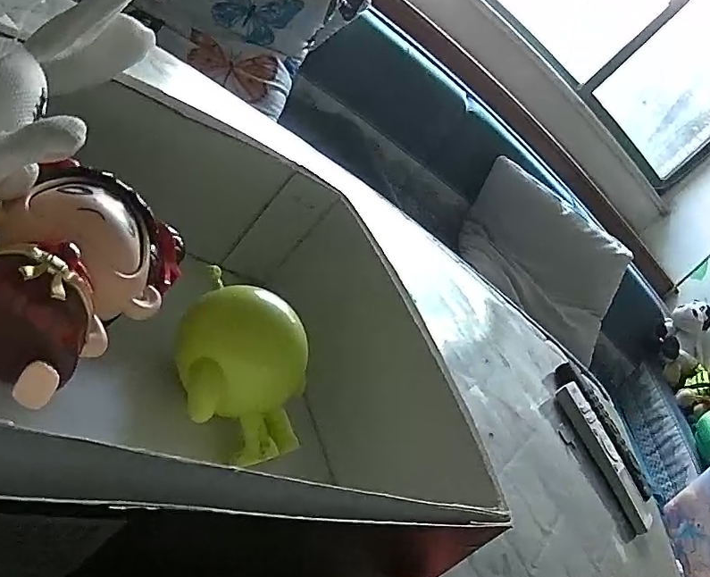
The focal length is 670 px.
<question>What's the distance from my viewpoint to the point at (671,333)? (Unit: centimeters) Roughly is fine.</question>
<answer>It's roughly 234 cm from the lens.</answer>
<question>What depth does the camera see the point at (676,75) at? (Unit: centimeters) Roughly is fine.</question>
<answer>That's 272 cm.</answer>
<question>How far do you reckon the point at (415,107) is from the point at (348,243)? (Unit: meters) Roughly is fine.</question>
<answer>Roughly 1.65 m in a straight line.</answer>
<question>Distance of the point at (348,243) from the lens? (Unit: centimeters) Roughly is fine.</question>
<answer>The depth is 32 cm.</answer>
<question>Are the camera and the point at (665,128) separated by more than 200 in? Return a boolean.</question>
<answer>false</answer>
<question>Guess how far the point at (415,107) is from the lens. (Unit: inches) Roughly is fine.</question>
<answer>Somewhere near 74 in.</answer>
